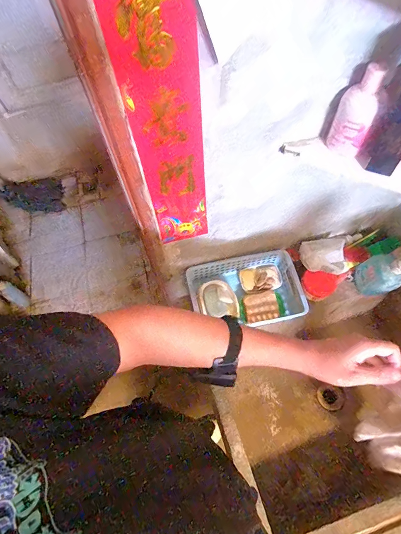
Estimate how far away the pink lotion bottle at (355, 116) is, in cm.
45.3
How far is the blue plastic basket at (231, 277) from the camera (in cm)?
78.8
